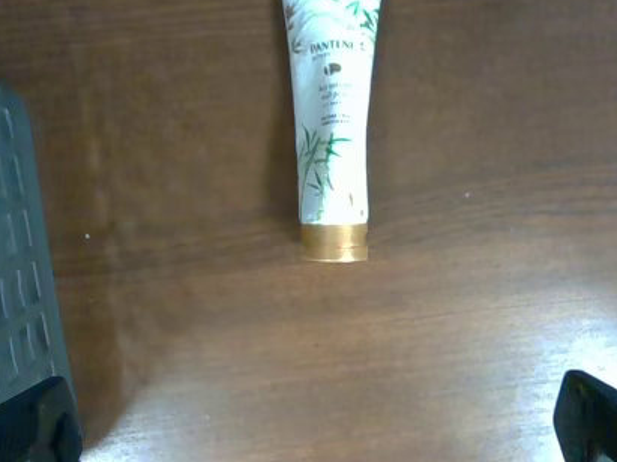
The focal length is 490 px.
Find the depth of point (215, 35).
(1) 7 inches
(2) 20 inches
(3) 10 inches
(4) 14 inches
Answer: (4)
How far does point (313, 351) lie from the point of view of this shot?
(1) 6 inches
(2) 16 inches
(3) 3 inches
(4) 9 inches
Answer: (2)
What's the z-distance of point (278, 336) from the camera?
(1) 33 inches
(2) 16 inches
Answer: (2)
